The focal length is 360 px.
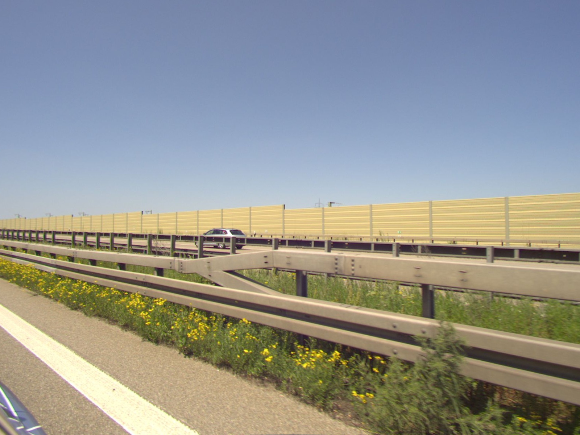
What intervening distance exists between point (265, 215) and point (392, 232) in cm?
1447

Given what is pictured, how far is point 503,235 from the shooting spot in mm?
23797

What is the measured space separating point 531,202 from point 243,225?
2739 cm

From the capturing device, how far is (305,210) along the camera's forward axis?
115 ft

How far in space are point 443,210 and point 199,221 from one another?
30.5 metres

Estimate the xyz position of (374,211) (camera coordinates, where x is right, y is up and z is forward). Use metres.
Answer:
(7.02, 0.50, 30.13)

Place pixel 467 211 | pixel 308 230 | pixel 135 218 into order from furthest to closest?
pixel 135 218, pixel 308 230, pixel 467 211

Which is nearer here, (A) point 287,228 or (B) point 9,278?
(B) point 9,278

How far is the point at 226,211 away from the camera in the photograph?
42.9 meters

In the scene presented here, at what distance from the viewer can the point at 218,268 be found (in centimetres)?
1268

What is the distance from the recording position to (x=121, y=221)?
6103 cm

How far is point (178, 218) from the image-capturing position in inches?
1959

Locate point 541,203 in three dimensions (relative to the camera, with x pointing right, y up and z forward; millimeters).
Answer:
(15640, 848, 22456)

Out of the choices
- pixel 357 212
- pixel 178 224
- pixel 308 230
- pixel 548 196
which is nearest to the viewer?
pixel 548 196

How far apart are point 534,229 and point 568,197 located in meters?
2.56

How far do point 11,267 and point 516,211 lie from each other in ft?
85.3

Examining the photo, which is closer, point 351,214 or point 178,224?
point 351,214

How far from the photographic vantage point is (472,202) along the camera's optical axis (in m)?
25.1

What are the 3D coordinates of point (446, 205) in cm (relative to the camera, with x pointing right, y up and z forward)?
(1136, 84, 2627)

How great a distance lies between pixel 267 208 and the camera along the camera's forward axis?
38.5 metres

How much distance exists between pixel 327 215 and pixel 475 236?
1270 cm

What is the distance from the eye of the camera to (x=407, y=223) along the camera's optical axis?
2815 centimetres
